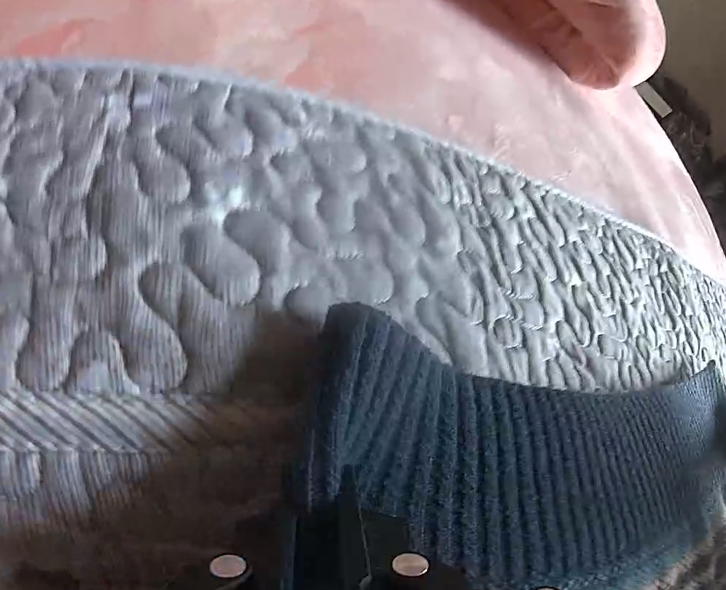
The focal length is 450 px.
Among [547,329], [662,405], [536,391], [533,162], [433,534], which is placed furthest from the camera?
[533,162]

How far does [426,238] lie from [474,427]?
0.277 feet

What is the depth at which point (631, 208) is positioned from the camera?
14.71 inches

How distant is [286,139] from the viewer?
18.3cm

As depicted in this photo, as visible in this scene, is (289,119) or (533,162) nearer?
(289,119)

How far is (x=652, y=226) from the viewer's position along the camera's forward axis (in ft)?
1.270

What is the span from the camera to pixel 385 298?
0.171 metres

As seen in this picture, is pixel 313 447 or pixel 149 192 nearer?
pixel 313 447

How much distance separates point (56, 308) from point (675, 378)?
1.279 feet

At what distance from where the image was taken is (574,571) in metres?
0.152

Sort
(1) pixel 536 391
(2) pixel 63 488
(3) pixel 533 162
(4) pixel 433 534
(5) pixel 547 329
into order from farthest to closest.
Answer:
(3) pixel 533 162 > (5) pixel 547 329 > (1) pixel 536 391 > (4) pixel 433 534 > (2) pixel 63 488

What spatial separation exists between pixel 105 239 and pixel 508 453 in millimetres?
164

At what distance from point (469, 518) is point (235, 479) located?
82 millimetres

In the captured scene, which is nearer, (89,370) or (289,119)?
(89,370)

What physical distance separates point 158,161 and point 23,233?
0.182ft

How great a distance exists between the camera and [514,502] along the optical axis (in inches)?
5.98

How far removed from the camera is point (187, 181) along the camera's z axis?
150mm

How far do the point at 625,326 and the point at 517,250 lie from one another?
11.4cm

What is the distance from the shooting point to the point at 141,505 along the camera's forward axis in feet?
0.322

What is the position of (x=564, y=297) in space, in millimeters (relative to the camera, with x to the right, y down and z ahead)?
(116, -2, 240)

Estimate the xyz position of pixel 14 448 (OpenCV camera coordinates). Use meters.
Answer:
(-0.092, 0.038, 0.087)

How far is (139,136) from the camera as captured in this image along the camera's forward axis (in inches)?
5.82

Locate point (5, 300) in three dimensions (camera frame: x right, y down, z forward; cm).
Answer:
(-10.5, -0.3, 10.2)
